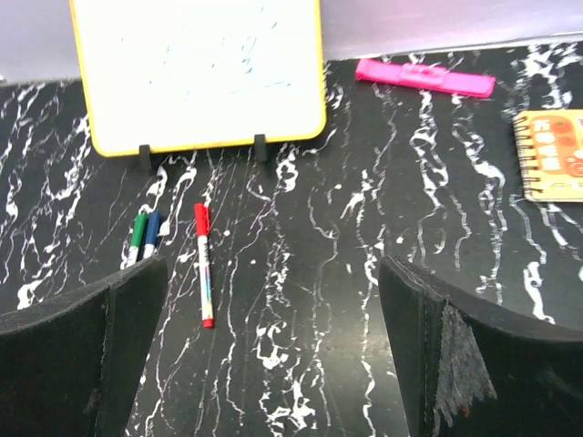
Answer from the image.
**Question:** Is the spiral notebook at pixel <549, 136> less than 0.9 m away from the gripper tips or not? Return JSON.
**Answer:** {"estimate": true}

